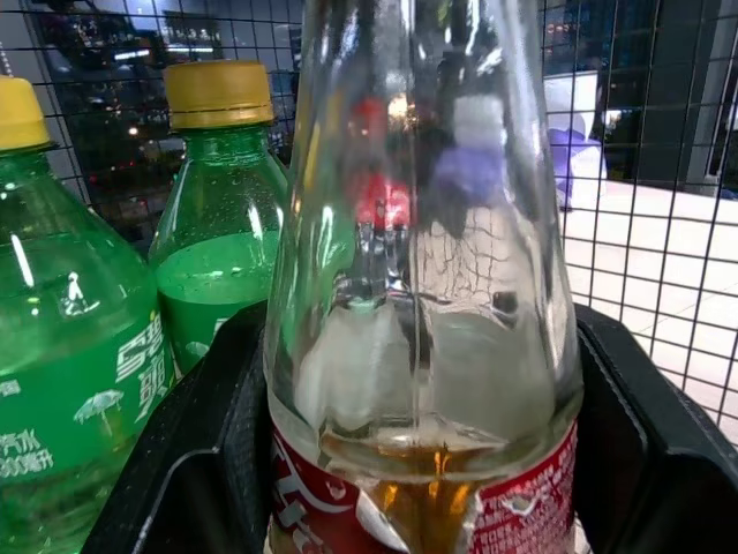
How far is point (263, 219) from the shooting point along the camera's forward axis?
0.448 ft

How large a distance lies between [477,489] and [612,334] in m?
0.034

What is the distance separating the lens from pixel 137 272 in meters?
0.123

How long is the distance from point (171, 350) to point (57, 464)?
40 mm

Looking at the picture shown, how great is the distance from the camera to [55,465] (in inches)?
4.19

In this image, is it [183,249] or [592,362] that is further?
[183,249]

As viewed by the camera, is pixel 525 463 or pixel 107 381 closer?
pixel 525 463

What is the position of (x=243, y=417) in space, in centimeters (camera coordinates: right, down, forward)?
(-1.8, 2.0, 6.4)

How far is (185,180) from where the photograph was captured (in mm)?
136

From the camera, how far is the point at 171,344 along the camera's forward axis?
137 millimetres

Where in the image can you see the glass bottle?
(421, 345)

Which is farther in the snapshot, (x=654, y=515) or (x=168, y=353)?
(x=168, y=353)

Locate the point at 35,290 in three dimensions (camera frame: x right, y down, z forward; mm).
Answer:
(-77, 3, 104)

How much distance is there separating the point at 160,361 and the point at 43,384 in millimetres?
29

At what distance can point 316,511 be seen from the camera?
63 mm

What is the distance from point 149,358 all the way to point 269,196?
0.186ft

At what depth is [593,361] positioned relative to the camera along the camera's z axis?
7.0 centimetres

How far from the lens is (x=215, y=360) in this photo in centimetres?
7.2
